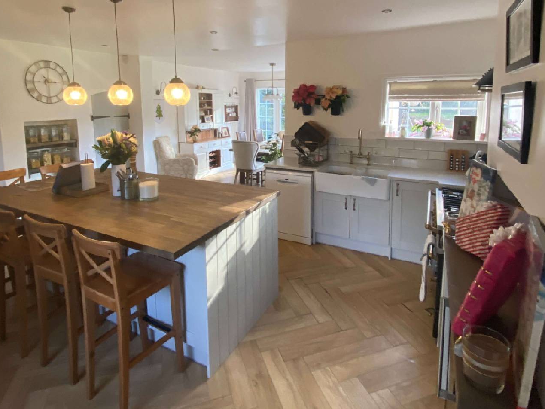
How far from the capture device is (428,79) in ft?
13.8

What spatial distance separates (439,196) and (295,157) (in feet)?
7.68

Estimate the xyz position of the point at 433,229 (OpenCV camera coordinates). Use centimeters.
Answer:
(96, 15, 235)

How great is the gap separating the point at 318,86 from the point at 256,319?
2979 millimetres

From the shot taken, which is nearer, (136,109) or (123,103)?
(123,103)

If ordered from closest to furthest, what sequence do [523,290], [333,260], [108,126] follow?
[523,290]
[333,260]
[108,126]

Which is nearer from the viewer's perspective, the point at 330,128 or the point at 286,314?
the point at 286,314

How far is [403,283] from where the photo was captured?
3.59m

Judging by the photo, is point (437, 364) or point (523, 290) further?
point (437, 364)

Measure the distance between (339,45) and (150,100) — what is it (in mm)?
3609

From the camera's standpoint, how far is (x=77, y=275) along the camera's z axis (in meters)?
2.54

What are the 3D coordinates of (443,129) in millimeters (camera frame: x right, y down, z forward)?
(1909, -832, 4395)

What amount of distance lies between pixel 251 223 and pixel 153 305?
2.81 feet

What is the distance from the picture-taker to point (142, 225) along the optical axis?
229 cm

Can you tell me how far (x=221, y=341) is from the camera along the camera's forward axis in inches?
98.2

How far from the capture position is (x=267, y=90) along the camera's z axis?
10.2m

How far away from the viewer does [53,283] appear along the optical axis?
317 cm

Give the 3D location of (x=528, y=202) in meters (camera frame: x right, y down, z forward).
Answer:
(0.88, -0.01, 1.36)

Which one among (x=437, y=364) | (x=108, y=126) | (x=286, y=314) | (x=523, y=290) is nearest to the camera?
(x=523, y=290)

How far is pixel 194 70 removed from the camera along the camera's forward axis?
839 centimetres

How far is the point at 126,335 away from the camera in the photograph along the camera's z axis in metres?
2.07

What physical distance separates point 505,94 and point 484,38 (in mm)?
2567

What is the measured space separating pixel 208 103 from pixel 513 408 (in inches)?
342
